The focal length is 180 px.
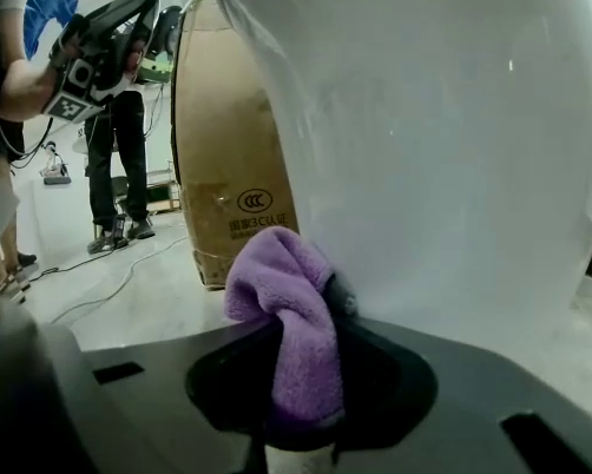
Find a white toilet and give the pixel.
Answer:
(438, 131)

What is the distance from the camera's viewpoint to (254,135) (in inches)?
11.32

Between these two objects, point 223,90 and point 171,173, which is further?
point 171,173

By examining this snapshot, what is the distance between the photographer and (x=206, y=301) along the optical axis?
31.5 cm

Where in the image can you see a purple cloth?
(274, 272)

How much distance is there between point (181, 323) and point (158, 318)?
56 millimetres

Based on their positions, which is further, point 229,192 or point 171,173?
point 171,173

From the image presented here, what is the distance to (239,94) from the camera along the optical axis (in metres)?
0.262

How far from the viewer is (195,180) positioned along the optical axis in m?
0.296

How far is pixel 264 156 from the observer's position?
301 millimetres

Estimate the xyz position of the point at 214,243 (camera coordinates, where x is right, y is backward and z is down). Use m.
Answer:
(-0.156, -0.328, 0.013)

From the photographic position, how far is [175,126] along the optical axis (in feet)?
0.868

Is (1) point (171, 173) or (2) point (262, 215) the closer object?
(2) point (262, 215)

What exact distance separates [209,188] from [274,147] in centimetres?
13.7

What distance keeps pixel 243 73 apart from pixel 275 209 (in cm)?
26.3

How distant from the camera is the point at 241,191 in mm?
312

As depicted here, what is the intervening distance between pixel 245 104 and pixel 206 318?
0.373 metres

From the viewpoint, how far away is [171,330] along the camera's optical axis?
0.239m

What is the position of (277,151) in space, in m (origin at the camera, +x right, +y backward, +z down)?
(-0.034, -0.304, -0.154)
